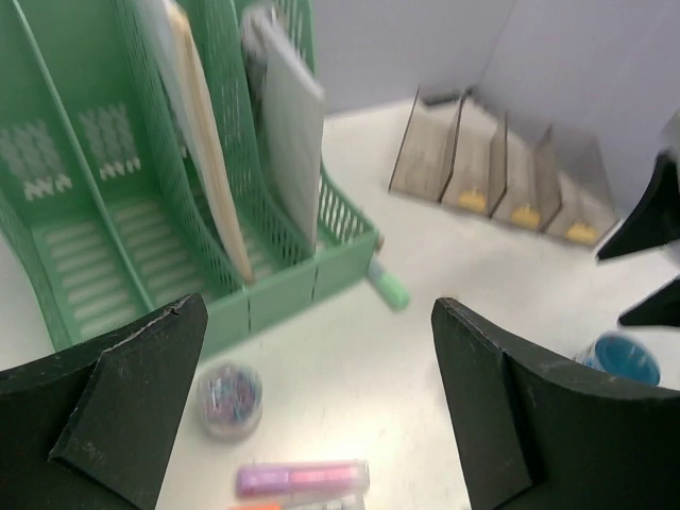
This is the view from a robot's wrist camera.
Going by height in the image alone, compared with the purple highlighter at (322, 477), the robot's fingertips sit higher.
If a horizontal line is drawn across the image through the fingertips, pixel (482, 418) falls below it.
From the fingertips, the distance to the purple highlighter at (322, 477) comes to 280 mm.
